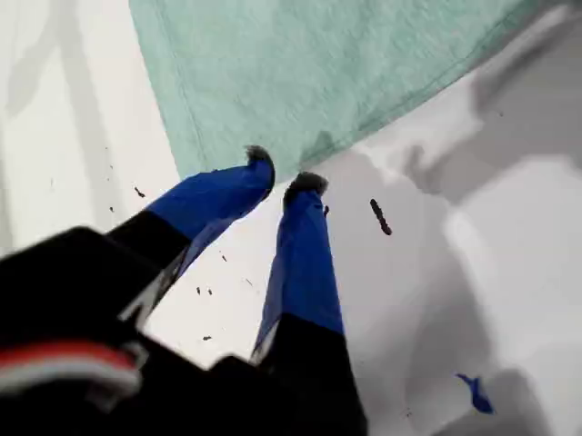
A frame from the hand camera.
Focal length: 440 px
How far is pixel [376, 297] located from pixel [171, 178] in cm?
13.7 cm
Does pixel [173, 87] lie farther from the camera than pixel [108, 195]? (Y/N)
N
From this vantage point, how far off is pixel [195, 123] in cm?
23.9 cm
How much distance separates the camera from pixel [259, 252] in cm?
21.8 cm
what's the gap in depth from pixel [376, 297] to pixel [171, 178]
Measure in cm.
7.3 cm
i need the depth for pixel [309, 160]
Measure in cm.
20.0 cm
